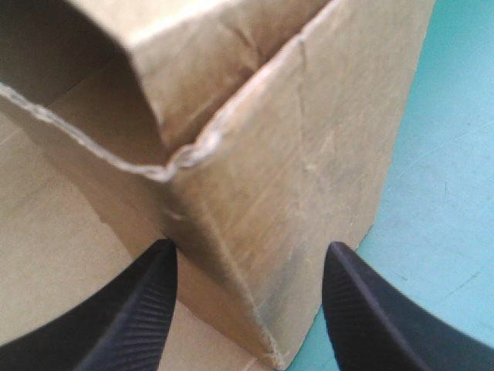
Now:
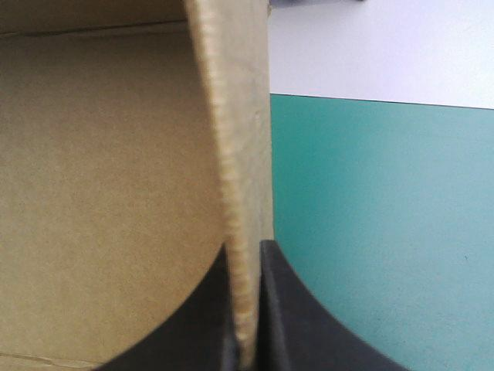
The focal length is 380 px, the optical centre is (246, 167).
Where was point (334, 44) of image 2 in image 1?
out of view
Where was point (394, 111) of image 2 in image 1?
out of view
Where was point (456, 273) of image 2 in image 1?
out of view
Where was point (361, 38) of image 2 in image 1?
out of view
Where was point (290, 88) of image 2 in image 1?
out of view
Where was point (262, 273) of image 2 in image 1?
on the gripper
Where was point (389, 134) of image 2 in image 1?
out of view
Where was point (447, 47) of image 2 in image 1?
out of view
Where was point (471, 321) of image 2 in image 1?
out of view
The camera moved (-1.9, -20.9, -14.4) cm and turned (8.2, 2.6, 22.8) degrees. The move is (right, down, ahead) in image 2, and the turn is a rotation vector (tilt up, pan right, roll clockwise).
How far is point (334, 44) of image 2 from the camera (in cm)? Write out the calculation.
Match in image 1: out of view, so can't triangulate
Depth ≈ 67.9 cm
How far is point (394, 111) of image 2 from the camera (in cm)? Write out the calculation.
Match in image 1: out of view, so can't triangulate
Depth ≈ 57.1 cm
